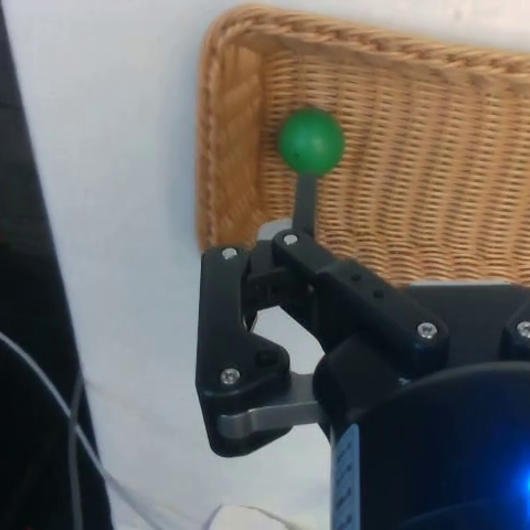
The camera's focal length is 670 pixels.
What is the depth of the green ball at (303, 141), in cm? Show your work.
Physical span ≈ 4.2 cm
Edge pixels: (278, 141), (343, 141)
Span in the image = 343 - 278 = 65 px
Depth = focal length · physical span / span in the image = 670 · 4.2 / 65 = 43.3 cm
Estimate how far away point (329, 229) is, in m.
0.507
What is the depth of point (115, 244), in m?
0.547
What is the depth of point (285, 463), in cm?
68.9
